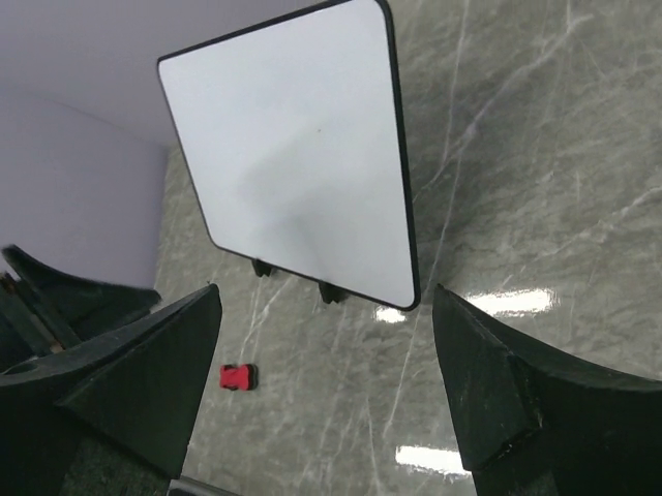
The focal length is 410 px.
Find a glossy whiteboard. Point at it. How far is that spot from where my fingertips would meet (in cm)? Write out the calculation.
Where the fingertips would meet: pixel (324, 296), depth ≈ 14.9 cm
Glossy whiteboard: pixel (286, 109), depth ≈ 43.5 cm
Forward = object depth − fingertip depth = 43.5 − 14.9 = 28.6 cm
Right of the fingertips ≈ -5.2 cm
Down from the fingertips ≈ -16.5 cm
Total distance = √(forward² + right² + down²) = √(28.6² + (-5.2)² + (-16.5)²) = 33.4 cm
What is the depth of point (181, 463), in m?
0.12
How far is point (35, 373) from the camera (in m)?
0.07
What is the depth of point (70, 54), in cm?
71.1
